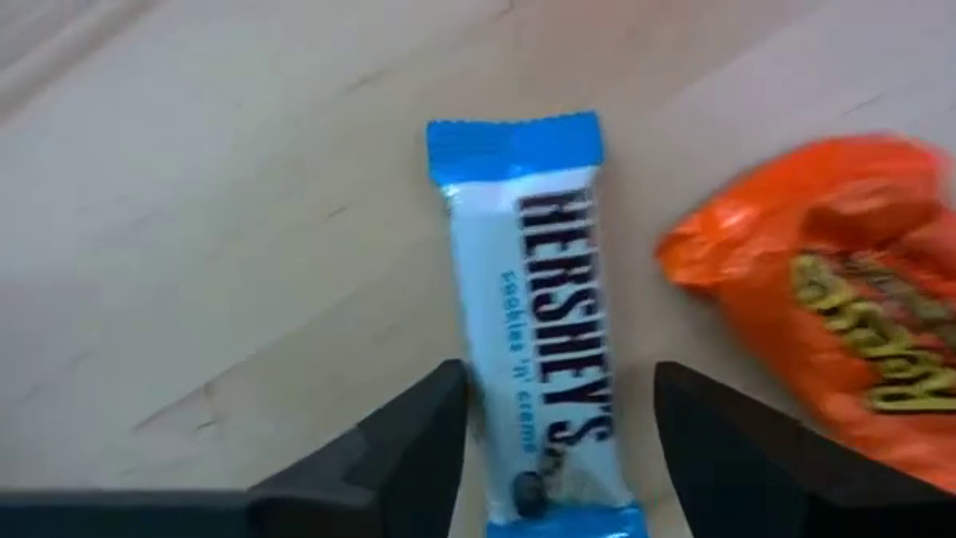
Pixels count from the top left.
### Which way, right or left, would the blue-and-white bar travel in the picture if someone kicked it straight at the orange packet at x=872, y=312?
right

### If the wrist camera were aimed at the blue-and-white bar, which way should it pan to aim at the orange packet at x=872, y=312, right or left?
right

